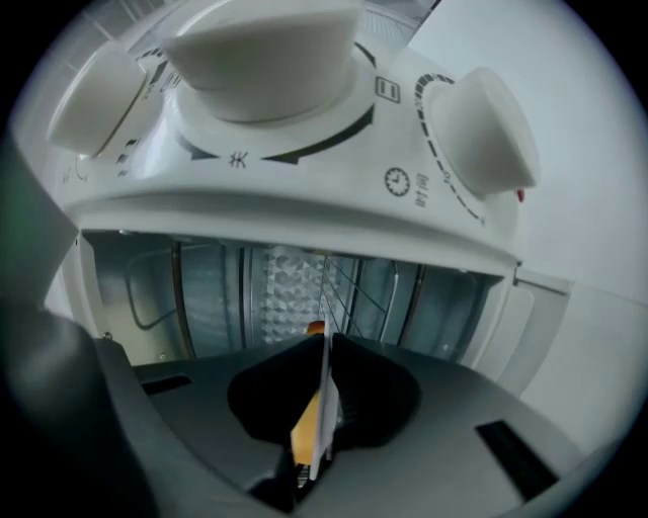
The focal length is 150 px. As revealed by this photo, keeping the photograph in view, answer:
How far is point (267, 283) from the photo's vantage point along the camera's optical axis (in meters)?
0.268

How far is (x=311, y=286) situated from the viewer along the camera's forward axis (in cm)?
28.4

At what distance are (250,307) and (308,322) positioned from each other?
0.118 meters

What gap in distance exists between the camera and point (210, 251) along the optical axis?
280 mm

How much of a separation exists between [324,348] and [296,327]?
0.710 feet

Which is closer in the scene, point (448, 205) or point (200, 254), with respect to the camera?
point (448, 205)

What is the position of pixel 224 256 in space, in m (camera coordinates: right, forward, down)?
(-0.216, 0.288, -0.005)

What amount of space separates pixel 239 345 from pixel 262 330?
0.116 meters

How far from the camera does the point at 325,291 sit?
0.290 m

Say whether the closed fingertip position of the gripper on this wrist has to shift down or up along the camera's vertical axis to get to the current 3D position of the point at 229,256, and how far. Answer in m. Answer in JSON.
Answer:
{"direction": "up", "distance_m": 0.058}

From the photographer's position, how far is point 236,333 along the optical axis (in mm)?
316

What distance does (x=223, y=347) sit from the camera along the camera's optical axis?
31.4cm

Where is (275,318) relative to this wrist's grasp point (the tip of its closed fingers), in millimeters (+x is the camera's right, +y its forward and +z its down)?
(-93, 176, 65)

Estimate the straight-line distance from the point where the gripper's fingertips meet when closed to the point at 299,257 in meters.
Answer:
0.176

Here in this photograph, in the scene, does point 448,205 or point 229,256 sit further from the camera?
point 229,256

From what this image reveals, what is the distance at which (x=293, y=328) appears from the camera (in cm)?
29.2

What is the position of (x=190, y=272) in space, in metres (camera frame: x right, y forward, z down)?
(-0.307, 0.279, 0.032)

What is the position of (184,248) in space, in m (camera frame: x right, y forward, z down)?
(-0.312, 0.265, -0.023)

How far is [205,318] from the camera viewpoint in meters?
0.300

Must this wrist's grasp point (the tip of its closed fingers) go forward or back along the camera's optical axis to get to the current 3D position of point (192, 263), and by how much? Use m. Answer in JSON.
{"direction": "forward", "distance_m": 0.170}

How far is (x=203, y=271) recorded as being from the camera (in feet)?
0.932

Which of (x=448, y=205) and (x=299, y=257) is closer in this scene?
(x=448, y=205)

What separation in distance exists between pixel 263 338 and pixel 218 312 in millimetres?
131

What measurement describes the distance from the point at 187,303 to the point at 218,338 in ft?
0.381

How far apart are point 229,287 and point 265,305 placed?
0.104 metres
